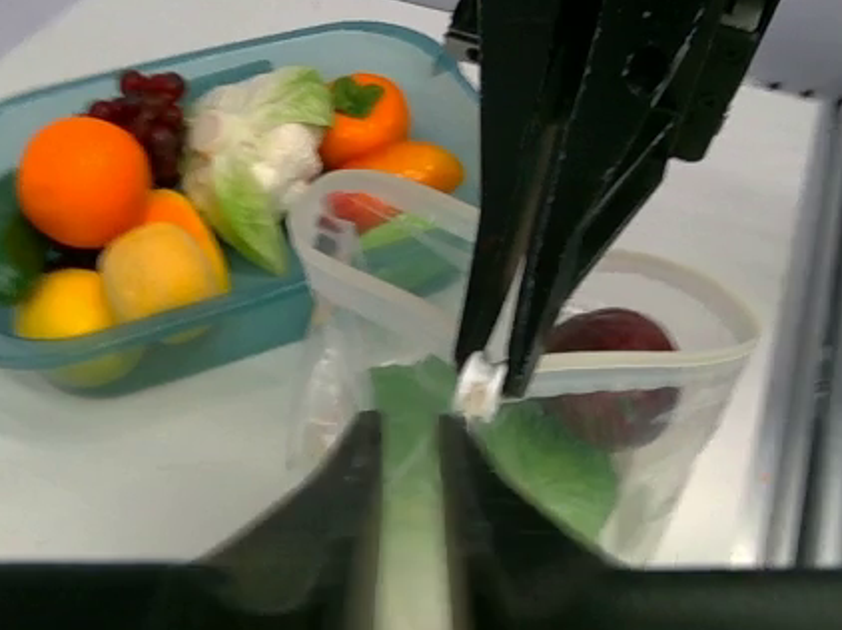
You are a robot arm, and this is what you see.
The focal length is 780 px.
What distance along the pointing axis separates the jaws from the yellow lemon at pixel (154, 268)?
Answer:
8.6 inches
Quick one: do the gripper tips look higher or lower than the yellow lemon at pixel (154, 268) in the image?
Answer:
Lower
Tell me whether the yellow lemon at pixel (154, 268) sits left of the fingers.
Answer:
Yes
